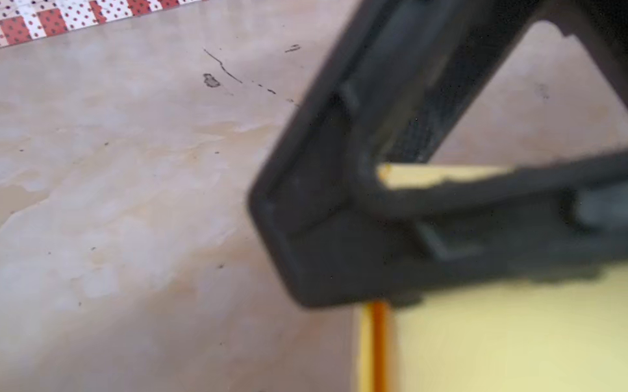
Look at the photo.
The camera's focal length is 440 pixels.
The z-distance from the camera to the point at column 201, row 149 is 10.2 inches.
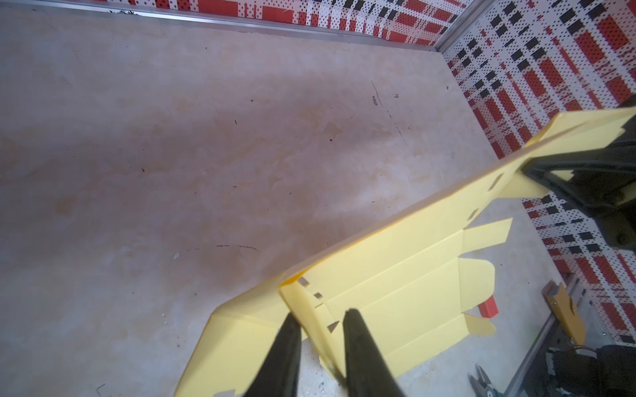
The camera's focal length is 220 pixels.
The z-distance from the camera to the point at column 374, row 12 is 21.7 inches.
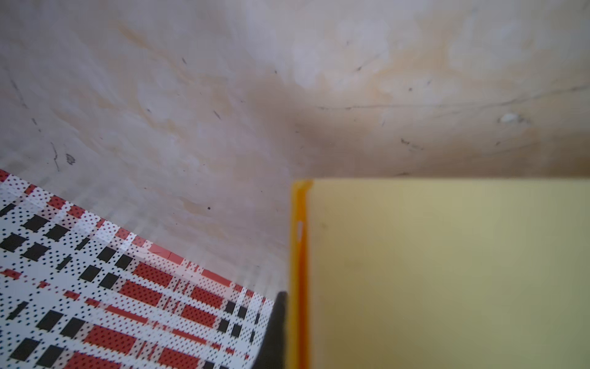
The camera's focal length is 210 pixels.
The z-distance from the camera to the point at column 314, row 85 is 4.6 inches.
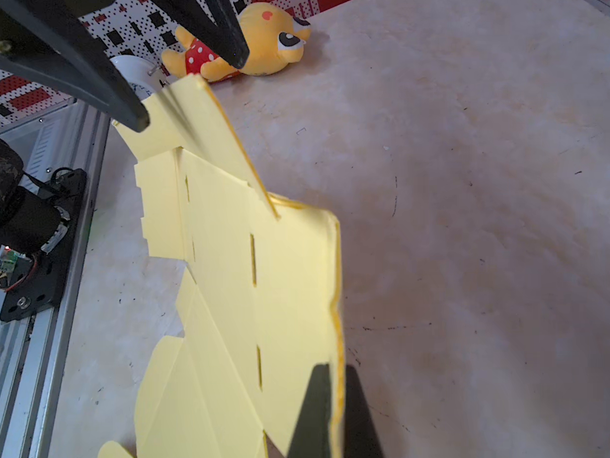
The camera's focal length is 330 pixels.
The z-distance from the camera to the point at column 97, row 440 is 12.5 inches.
